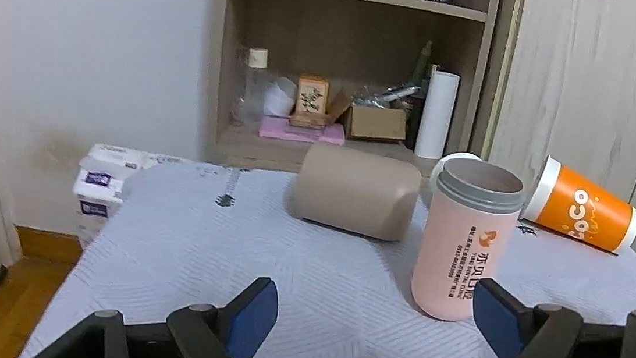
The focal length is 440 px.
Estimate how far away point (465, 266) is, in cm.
28.9
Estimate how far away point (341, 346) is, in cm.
28.0
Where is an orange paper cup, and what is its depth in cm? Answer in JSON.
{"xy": [567, 204], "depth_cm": 45.4}
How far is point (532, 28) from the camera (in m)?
0.682
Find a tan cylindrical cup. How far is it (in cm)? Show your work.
Pixel: (354, 191)
Edges: (298, 175), (414, 206)
Size in the image = √((414 − 298)² + (206 − 175)²) = 120 px
Real size ≈ 10.8 cm
Depth = focal length × real size ÷ size in the image = 440 × 10.8 ÷ 120 = 39.6 cm
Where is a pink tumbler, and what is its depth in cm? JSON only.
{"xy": [476, 201], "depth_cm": 27.0}
